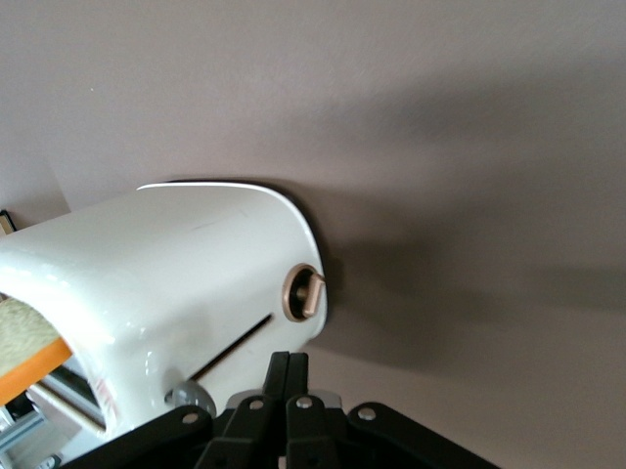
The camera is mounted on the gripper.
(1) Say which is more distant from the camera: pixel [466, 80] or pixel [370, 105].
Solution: pixel [370, 105]
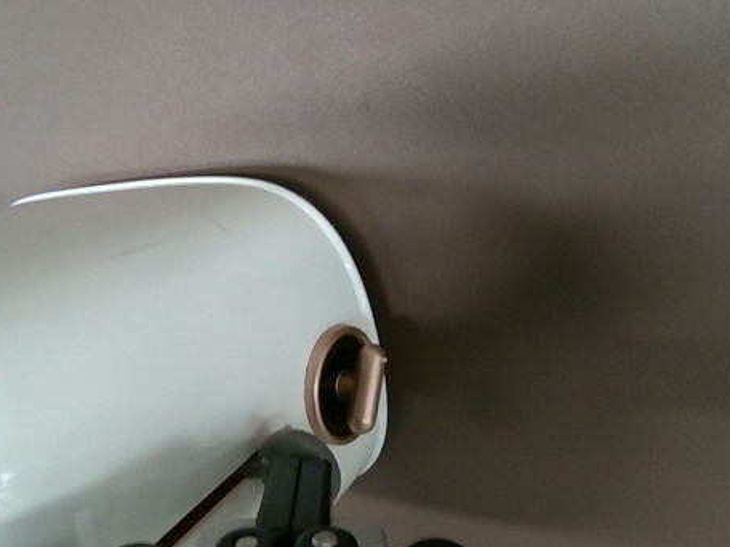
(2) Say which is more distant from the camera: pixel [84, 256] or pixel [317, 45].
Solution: pixel [317, 45]
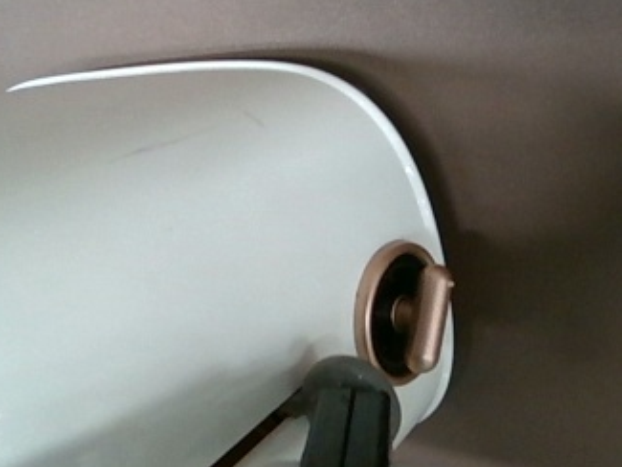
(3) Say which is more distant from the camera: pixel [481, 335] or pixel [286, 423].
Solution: pixel [481, 335]
